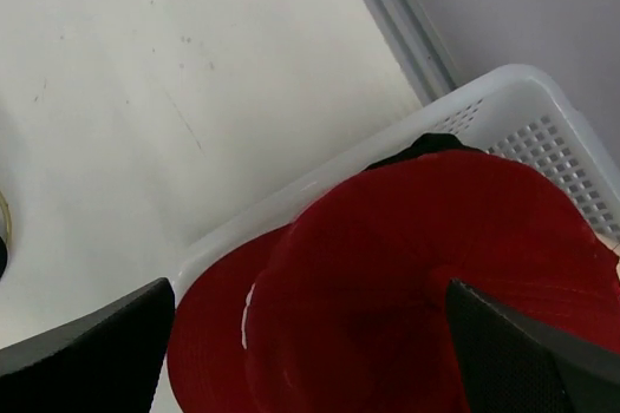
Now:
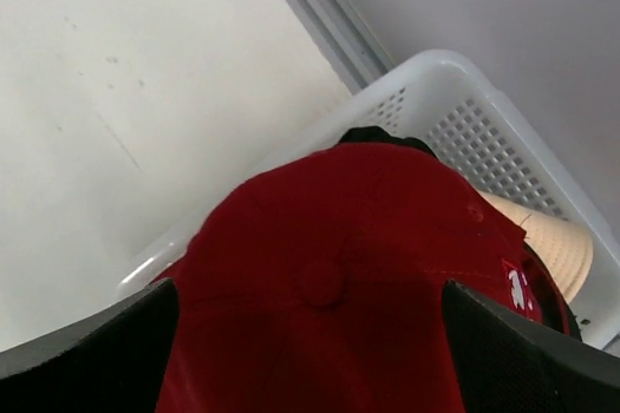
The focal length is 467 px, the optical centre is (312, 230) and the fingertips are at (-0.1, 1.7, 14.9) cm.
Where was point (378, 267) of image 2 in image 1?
[500, 276]
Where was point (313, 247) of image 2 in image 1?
[436, 249]
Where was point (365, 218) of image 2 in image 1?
[487, 227]
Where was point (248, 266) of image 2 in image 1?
[369, 261]
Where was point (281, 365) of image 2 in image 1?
[398, 362]
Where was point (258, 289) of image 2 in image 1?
[379, 285]
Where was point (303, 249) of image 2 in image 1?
[426, 251]
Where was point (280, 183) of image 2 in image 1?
[394, 183]
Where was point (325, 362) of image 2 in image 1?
[443, 364]
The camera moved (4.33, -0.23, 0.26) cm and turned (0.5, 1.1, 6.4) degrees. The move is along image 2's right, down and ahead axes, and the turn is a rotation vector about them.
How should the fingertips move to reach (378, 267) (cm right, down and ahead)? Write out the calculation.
Match in image 1: (500, 276)
Lens distortion: small
Corrected for the turn = (500, 276) rotated by (-0.5, -1.1, -6.4) degrees = (494, 259)
Disparity in x = 494 - 378 = 116 px
Pixels from centre = 494 - 312 = 182 px
Depth = (focal length × move right - pixels from centre × move ahead) / disparity = (467 × 4.33 - 182 × 0.26) / 116 = (2022.11 - 47.32) / 116 = 1974.79 / 116 = 17.0 cm
Right of the camera = (x - centre x) × depth / focal length = (378 - 312) × 17.0 / 467 = 2.4 cm
Down from the camera = (y - centre y) × depth / focal length = (267 - 230) × 17.0 / 467 = 1.3 cm
From the fingertips = (right, down, depth) - fingertips = (2.4, 1.3, 17.0) - (-0.1, 1.7, 14.9) = (2.5, -0.4, 2.1) cm
Would closing now pinch that exact spot? no
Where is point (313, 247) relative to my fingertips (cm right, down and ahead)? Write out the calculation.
Match in image 1: (436, 249)
Lens distortion: small
Corrected for the turn = (436, 249) rotated by (-0.5, -1.1, -6.4) degrees = (428, 240)
Disparity in x = 428 - 313 = 115 px
Pixels from centre = 428 - 312 = 116 px
Depth = (focal length × move right - pixels from centre × move ahead) / disparity = (467 × 4.33 - 116 × 0.26) / 115 = (2022.11 - 30.16) / 115 = 1991.95 / 115 = 17.3 cm
Right of the camera = (x - centre x) × depth / focal length = (313 - 312) × 17.3 / 467 = 0.0 cm
Down from the camera = (y - centre y) × depth / focal length = (247 - 230) × 17.3 / 467 = 0.6 cm
From the fingertips = (right, down, depth) - fingertips = (0.0, 0.6, 17.3) - (-0.1, 1.7, 14.9) = (0.1, -1.1, 2.4) cm
Would closing now pinch that exact spot? no
